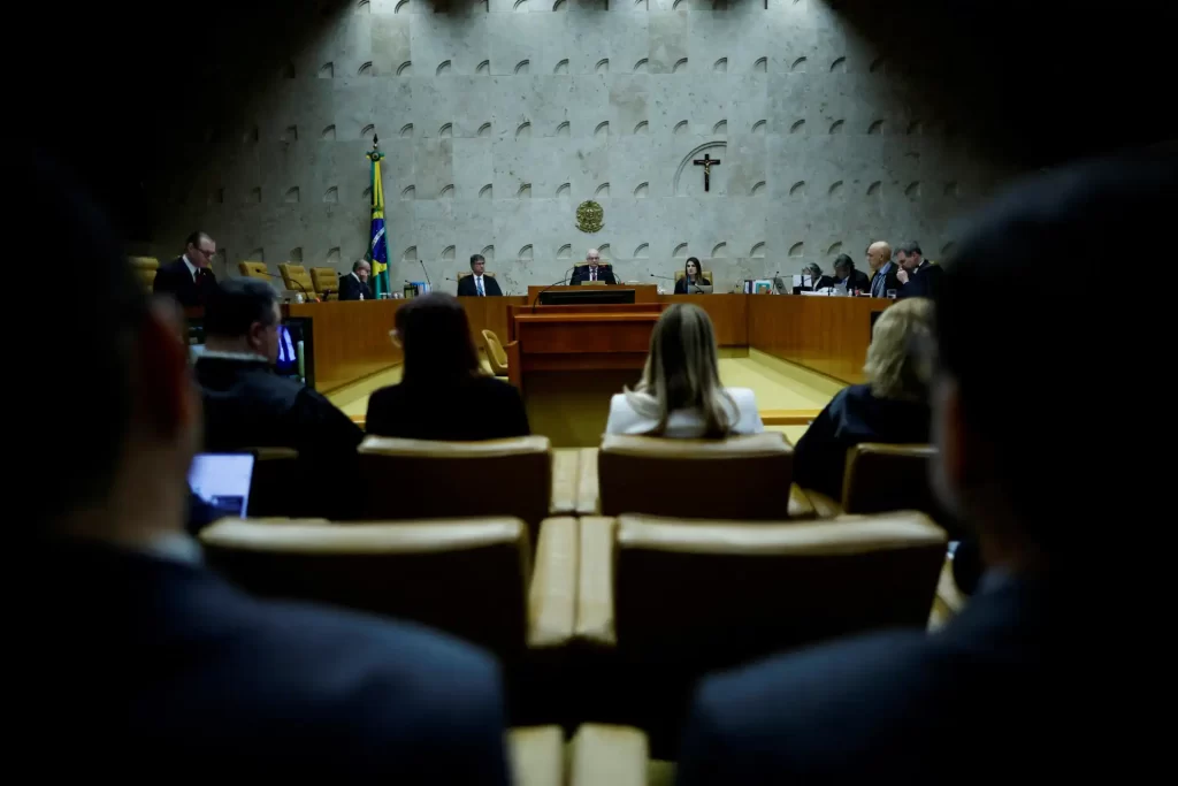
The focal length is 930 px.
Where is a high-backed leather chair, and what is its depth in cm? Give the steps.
Location: (391, 570)
Endpoints: (203, 543), (526, 588)
Size in pixels = √((526 - 203)² + (588 - 543)²) = 326 px
Physical size ≈ 54.8 cm
Depth = focal length × physical size / size in pixels = 930 × 54.8 / 326 = 156.3 cm
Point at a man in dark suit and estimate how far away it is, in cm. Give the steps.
Location: (268, 394)
Endpoints: (209, 302), (349, 517)
Size in pixels = √((349 - 209)² + (517 - 302)²) = 257 px
Physical size ≈ 73.3 cm
Depth = focal length × physical size / size in pixels = 930 × 73.3 / 257 = 265.2 cm
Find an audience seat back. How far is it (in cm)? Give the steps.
Location: (767, 582)
Endpoints: (614, 598), (941, 563)
Size in pixels = √((941 - 614)² + (598 - 563)²) = 329 px
Physical size ≈ 56.0 cm
Depth = focal length × physical size / size in pixels = 930 × 56.0 / 329 = 158.3 cm
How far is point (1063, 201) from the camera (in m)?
0.911
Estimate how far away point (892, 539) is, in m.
1.559
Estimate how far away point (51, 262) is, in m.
0.865
